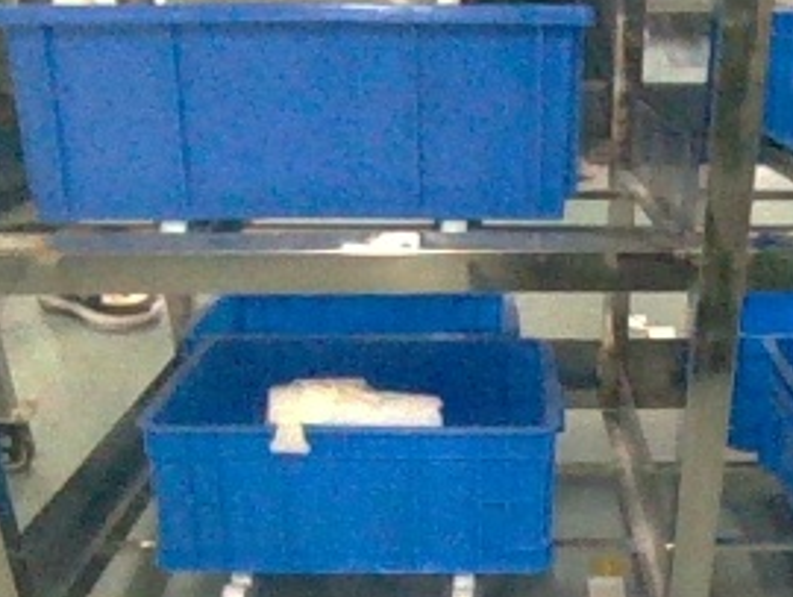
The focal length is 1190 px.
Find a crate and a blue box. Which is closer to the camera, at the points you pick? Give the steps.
Crate: at (459, 495), depth ≈ 120.9 cm
Blue box: at (157, 110), depth ≈ 95.7 cm
Comparison: 95.7 < 120.9
Closer to the camera: blue box
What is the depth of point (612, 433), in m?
1.701
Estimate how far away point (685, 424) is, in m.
1.044
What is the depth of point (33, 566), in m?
1.218
